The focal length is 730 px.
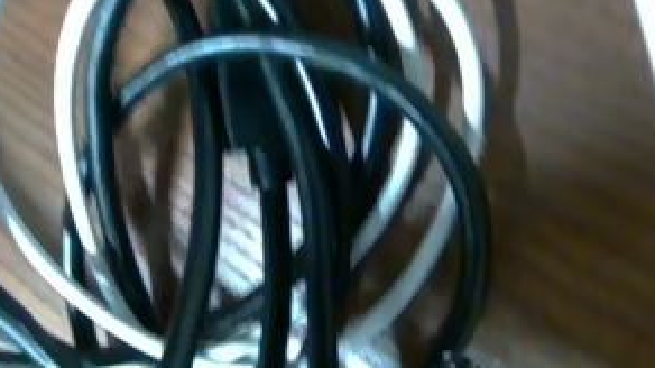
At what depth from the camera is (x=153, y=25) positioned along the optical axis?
0.437 feet

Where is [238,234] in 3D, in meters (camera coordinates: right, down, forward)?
(-0.016, 0.009, 0.128)

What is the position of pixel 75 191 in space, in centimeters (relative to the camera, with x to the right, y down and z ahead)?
(-4.6, 0.1, 12.8)

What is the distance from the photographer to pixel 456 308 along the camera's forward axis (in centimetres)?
11.3

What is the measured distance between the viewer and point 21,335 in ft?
0.425

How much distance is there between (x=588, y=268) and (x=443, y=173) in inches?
0.99

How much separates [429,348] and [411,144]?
3.3 centimetres

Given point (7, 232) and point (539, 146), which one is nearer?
point (539, 146)

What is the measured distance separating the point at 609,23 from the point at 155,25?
0.251ft

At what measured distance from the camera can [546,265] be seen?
0.113 m

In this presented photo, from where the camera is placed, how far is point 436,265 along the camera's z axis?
117 mm

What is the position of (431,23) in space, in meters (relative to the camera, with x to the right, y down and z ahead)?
(0.016, -0.025, 0.116)

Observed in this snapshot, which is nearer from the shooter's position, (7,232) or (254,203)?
(254,203)

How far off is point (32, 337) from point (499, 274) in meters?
0.083

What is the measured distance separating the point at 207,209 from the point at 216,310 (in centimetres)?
2.1

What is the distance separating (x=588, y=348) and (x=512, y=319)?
0.037 feet

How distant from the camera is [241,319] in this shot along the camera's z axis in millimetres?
123

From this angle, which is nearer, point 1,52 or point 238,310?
point 238,310

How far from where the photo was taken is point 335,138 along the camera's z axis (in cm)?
11.2

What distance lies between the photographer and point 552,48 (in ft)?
0.365

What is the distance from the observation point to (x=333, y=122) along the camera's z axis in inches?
4.42
